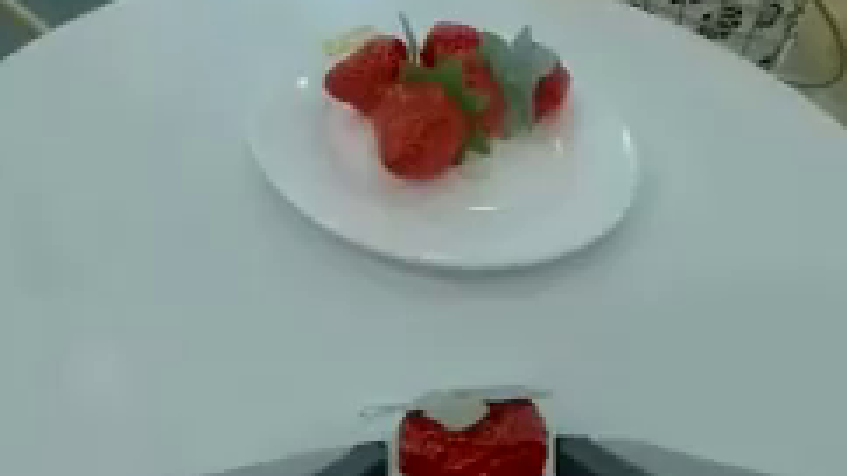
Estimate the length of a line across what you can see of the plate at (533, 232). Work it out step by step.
Actual size ≈ 13.7 cm
Edges: (254, 162), (635, 189)
Size in the image = √((635 − 254)² + (189 − 162)²) = 382 px
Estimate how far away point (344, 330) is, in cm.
14.1
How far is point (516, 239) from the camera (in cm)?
16.7
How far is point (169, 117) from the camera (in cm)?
19.2
